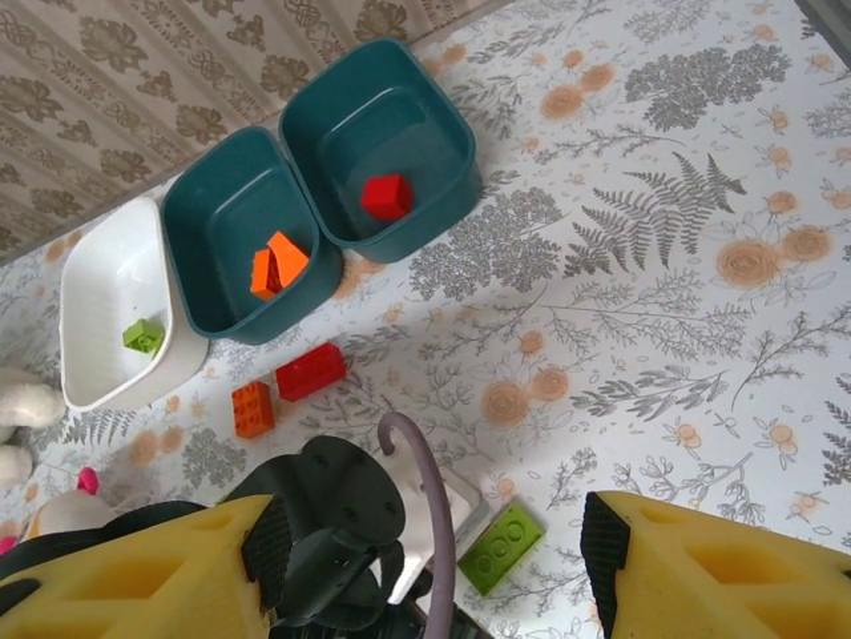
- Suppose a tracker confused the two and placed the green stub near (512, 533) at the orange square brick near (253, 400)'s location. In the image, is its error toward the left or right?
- left
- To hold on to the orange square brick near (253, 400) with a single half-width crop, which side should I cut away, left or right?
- right
